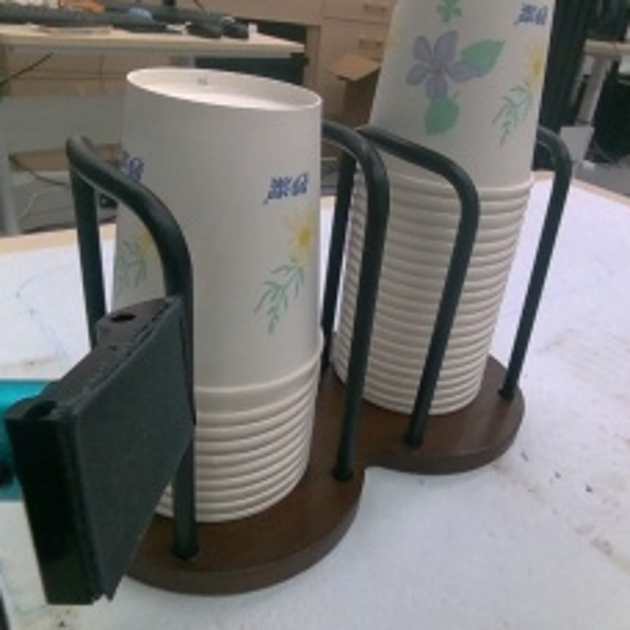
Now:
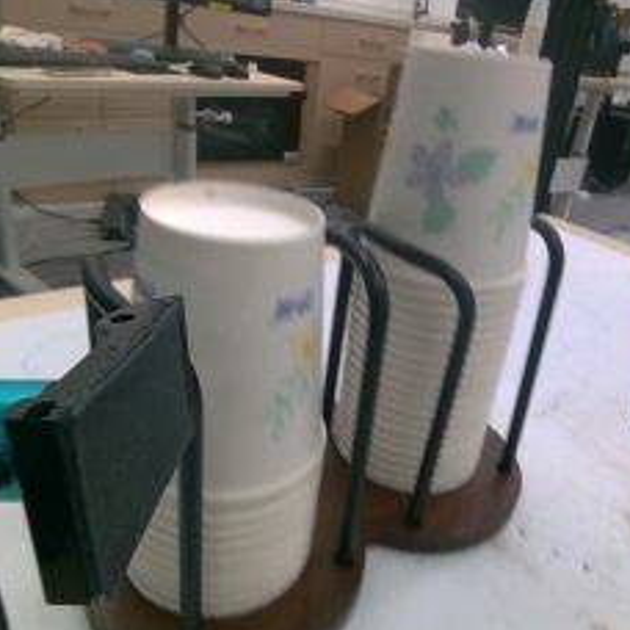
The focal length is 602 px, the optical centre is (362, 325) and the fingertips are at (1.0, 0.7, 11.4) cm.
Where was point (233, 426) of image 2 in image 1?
[225, 316]
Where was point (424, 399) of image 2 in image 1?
[423, 313]
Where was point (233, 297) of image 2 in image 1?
[225, 167]
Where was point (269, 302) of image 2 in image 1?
[263, 178]
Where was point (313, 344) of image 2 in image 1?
[309, 232]
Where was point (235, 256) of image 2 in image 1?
[226, 123]
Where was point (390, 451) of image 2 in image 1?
[389, 370]
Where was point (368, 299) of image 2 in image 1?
[367, 197]
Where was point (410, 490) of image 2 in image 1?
[409, 410]
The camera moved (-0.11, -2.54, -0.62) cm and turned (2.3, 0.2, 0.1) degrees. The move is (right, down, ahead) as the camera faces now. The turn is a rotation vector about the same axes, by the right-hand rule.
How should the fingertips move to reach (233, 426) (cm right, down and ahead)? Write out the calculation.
Match in image 1: (225, 316)
Lens distortion: small
Corrected for the turn = (225, 316) rotated by (-2.3, -0.2, -0.1) degrees = (223, 340)
Shift in y = 340 - 426 = -86 px
Pixels from centre = 340 - 325 = 15 px
Depth = (focal length × move down - pixels from centre × move ahead) / shift = (602 × (-2.54) - 15 × (-0.62)) / (-86) = (-1529.08 - (-9.3)) / (-86) = -1519.78 / (-86) = 17.7 cm
Right of the camera = (x - centre x) × depth / focal length = (233 - 362) × 17.7 / 602 = -3.8 cm
Down from the camera = (y - centre y) × depth / focal length = (426 - 325) × 17.7 / 602 = 3.0 cm
From the fingertips = (right, down, depth) - fingertips = (-3.8, 3.0, 17.7) - (1.0, 0.7, 11.4) = (-4.8, 2.3, 6.3) cm
Is that point where the fingertips would close? no
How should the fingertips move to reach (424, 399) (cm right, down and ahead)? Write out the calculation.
Match in image 1: (423, 313)
Lens distortion: small
Corrected for the turn = (423, 313) rotated by (-2.3, -0.2, -0.1) degrees = (421, 337)
Shift in y = 337 - 399 = -62 px
Pixels from centre = 337 - 325 = 12 px
Depth = (focal length × move down - pixels from centre × move ahead) / shift = (602 × (-2.54) - 12 × (-0.62)) / (-62) = (-1529.08 - (-7.44)) / (-62) = -1521.64 / (-62) = 24.5 cm
Right of the camera = (x - centre x) × depth / focal length = (424 - 362) × 24.5 / 602 = 2.5 cm
Down from the camera = (y - centre y) × depth / focal length = (399 - 325) × 24.5 / 602 = 3.0 cm
From the fingertips = (right, down, depth) - fingertips = (2.5, 3.0, 24.5) - (1.0, 0.7, 11.4) = (1.5, 2.3, 13.1) cm
Is that point where the fingertips would close? no
